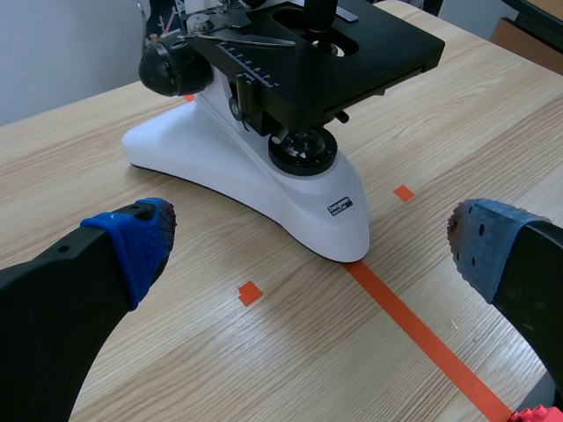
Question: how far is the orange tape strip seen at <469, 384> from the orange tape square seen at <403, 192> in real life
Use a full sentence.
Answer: The direct distance between the orange tape square seen at <403, 192> and the orange tape strip seen at <469, 384> works out to 20.8cm.

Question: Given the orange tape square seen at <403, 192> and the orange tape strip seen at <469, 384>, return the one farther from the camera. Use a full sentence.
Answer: Comparing how far the orange tape square seen at <403, 192> and the orange tape strip seen at <469, 384> are from the camera, the farther is the orange tape square.

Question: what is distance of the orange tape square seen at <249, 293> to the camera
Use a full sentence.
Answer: Measured from the camera, the orange tape square seen at <249, 293> is 32.2cm away.

